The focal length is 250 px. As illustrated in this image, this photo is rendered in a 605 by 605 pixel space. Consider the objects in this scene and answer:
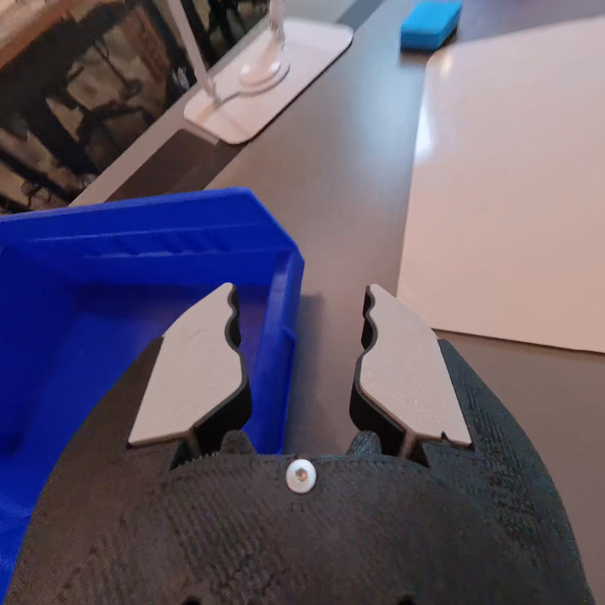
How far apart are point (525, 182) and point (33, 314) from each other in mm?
475

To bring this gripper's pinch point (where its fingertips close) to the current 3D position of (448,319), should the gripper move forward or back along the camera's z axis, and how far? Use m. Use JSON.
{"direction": "forward", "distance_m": 0.040}

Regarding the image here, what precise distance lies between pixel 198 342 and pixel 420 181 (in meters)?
0.239

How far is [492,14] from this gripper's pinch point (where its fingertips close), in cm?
40.1

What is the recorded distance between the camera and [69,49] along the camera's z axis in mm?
1036

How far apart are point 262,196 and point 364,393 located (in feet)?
0.863

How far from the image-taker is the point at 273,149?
30.4 cm

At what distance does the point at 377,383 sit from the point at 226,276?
0.193 metres

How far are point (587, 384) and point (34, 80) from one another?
176.2cm

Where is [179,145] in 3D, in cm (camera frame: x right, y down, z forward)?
(-17.5, -22.4, 36.2)

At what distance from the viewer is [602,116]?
206mm

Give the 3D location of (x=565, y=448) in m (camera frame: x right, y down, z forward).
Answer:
(0.150, 0.083, 0.145)

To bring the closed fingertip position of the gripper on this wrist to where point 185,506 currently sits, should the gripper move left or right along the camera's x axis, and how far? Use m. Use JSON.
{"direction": "left", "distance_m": 0.021}

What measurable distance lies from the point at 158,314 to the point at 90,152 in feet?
7.757

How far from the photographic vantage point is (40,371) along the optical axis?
0.881ft

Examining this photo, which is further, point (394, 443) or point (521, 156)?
point (521, 156)

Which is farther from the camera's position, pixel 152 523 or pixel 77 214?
pixel 77 214

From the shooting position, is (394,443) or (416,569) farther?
(394,443)

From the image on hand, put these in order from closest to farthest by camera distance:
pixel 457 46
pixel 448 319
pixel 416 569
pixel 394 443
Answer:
pixel 416 569, pixel 394 443, pixel 448 319, pixel 457 46

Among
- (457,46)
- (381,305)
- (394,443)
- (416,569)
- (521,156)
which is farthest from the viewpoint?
(457,46)

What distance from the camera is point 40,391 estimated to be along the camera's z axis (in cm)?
26.7

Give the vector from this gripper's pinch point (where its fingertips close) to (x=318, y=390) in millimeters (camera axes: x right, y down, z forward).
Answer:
(13, 76, 50)

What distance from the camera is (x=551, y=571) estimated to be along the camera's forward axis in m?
0.042

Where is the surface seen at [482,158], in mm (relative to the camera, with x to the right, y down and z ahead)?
(158, -126, 222)

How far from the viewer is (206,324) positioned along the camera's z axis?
0.315ft

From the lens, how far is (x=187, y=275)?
0.810 feet

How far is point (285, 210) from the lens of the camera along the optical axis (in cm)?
26.6
